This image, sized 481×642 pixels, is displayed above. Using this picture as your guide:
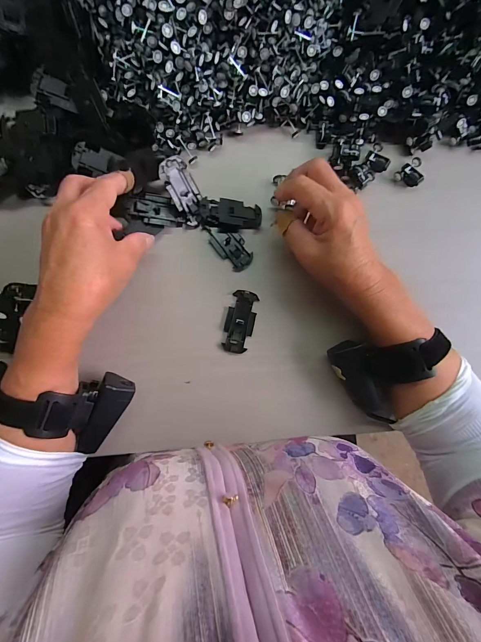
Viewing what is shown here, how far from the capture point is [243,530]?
19.6cm

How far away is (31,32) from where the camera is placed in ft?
0.904

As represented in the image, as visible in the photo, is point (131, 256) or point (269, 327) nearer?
point (131, 256)

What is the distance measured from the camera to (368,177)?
349 mm

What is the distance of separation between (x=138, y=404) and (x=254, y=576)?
0.188 metres

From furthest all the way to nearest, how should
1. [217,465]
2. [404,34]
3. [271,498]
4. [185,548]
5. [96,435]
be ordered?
1. [404,34]
2. [96,435]
3. [217,465]
4. [271,498]
5. [185,548]

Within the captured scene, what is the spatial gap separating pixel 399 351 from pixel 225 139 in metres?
0.280

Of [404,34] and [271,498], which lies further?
[404,34]

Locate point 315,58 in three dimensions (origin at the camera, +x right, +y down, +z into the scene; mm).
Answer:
(77, -271, 332)

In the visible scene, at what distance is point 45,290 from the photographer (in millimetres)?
233

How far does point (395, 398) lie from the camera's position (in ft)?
1.035

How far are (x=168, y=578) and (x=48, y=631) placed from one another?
0.059 metres

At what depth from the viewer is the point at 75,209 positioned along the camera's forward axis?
23.5 cm

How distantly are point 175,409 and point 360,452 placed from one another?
17.6 cm

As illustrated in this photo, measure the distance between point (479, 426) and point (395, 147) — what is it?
11.83 inches

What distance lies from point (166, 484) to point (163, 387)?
115 millimetres

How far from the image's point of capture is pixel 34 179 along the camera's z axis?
1.004 feet

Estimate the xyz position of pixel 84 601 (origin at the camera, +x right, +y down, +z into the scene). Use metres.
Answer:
(-0.080, 0.144, 0.165)

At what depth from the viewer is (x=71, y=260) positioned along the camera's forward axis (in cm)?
23.5

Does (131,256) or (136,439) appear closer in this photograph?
(131,256)

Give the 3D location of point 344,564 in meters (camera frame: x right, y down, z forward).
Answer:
(0.058, 0.135, 0.179)

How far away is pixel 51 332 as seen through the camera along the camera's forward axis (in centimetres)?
23.1

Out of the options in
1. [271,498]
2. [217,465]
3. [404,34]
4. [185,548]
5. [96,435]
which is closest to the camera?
[185,548]
